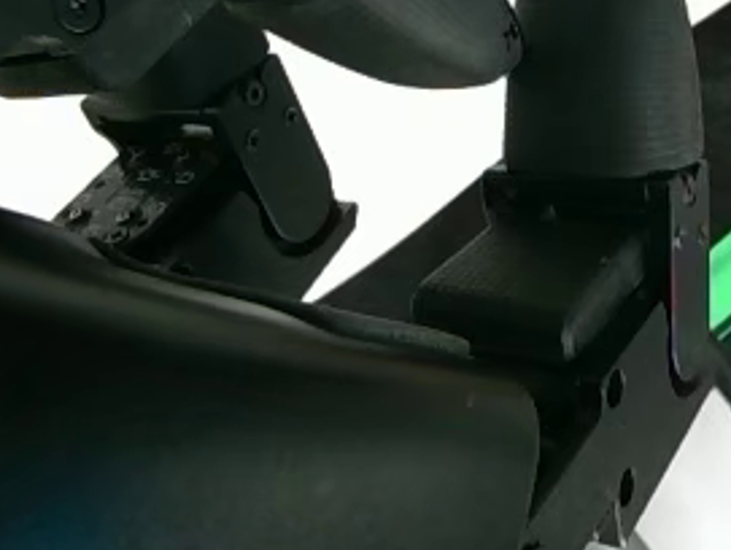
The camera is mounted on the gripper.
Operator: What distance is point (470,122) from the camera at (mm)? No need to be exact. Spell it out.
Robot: five hundred eighteen millimetres
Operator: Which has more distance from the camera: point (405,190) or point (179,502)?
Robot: point (405,190)
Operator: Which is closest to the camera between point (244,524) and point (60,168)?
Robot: point (244,524)
